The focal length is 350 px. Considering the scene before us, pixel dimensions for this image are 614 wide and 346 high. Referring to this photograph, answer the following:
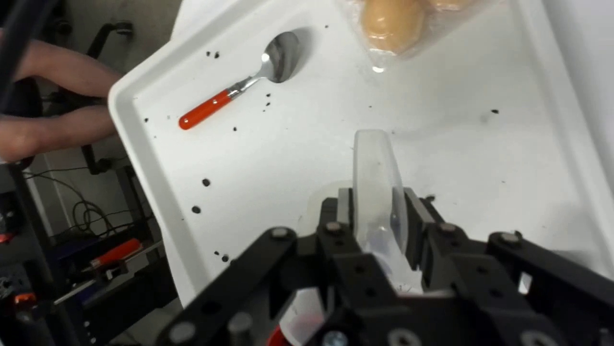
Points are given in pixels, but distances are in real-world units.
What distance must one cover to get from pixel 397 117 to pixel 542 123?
0.110 m

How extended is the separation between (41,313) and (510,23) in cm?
62.3

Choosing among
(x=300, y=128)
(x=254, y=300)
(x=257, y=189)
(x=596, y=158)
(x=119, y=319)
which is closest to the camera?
(x=254, y=300)

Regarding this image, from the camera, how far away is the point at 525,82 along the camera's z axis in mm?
269

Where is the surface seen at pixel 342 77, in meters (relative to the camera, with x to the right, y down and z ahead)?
(0.033, -0.091, 0.330)

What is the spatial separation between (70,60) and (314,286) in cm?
137.3

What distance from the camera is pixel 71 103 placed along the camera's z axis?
4.545 ft

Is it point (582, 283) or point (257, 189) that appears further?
point (257, 189)

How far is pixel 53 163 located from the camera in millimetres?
2016

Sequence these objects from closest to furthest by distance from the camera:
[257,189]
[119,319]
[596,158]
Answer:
[596,158]
[257,189]
[119,319]

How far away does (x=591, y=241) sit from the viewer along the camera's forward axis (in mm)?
274

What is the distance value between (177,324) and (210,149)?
35.3cm

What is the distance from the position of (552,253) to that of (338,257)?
74mm

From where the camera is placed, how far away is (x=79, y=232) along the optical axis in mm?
2054

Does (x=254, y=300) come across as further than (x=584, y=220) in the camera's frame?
No

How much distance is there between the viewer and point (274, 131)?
0.375 meters

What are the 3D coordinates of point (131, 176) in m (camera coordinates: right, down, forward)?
(-0.829, 0.011, 1.666)

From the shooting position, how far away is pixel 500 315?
8.3 centimetres

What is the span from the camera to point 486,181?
296 mm

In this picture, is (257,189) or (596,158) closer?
(596,158)

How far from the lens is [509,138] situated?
282 millimetres

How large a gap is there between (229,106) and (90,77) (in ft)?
3.547

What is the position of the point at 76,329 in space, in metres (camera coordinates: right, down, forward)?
(-0.332, 0.225, 0.508)
